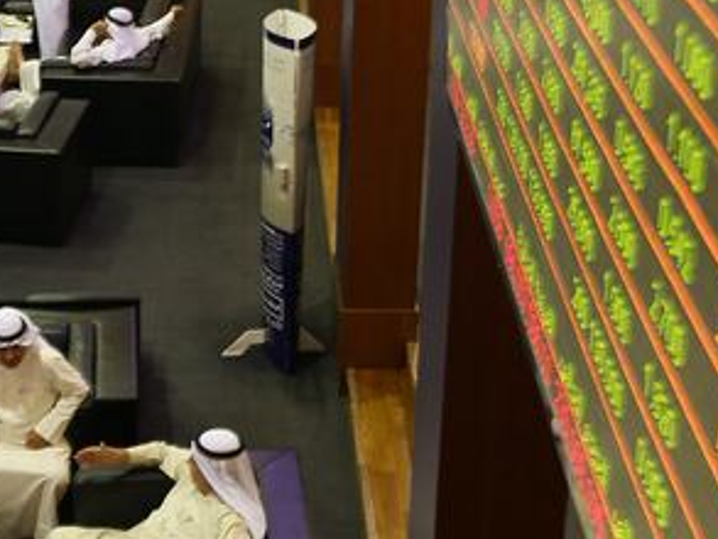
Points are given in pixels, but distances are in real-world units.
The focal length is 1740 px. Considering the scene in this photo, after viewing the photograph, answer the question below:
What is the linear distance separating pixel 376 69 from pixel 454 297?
3.53m

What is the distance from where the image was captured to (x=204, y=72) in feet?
40.7

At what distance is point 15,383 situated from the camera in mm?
7203

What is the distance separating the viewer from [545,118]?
2.52 metres

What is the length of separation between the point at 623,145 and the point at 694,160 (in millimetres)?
287

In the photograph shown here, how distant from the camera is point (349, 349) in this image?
8.53 m

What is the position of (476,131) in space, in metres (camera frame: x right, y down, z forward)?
(0.22, -0.26, 3.32)

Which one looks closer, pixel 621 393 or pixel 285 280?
pixel 621 393

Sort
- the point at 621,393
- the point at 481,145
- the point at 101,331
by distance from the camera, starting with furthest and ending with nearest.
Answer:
1. the point at 101,331
2. the point at 481,145
3. the point at 621,393

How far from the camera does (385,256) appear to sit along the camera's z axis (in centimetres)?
844

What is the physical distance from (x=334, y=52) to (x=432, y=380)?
6.32 metres

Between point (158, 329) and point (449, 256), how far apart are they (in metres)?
4.48

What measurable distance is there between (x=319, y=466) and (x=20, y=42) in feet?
15.5

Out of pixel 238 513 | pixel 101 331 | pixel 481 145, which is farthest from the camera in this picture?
pixel 101 331

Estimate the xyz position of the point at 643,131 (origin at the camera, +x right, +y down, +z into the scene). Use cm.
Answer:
(31, -15, 191)

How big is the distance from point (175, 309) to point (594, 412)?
22.9 feet

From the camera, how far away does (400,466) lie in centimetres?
782

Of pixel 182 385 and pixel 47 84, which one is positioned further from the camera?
pixel 47 84

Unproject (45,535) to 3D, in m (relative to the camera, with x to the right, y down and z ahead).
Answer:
(-1.28, 1.09, 7.07)

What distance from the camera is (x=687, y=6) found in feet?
5.72

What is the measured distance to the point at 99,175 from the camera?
34.9ft

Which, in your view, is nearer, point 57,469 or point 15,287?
point 57,469

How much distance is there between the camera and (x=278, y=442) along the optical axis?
807 centimetres
